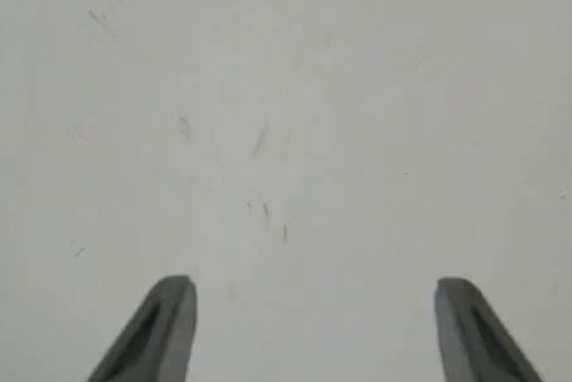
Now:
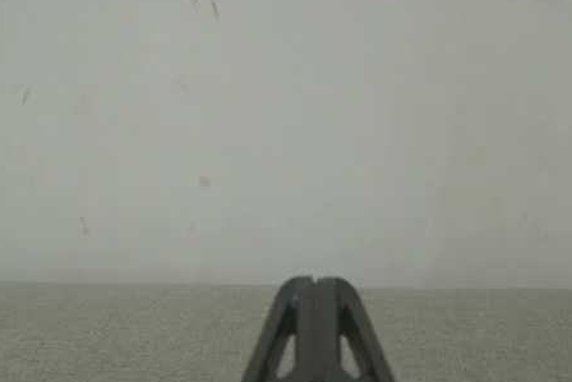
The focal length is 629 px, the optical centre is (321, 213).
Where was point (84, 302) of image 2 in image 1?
out of view
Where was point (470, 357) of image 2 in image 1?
out of view
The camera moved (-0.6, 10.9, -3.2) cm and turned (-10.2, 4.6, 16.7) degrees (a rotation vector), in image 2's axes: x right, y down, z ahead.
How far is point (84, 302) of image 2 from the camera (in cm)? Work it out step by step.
In image 1: out of view, so can't triangulate
Depth ≈ 44.8 cm
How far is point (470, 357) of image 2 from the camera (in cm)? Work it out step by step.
In image 1: out of view, so can't triangulate
Depth ≈ 38.8 cm
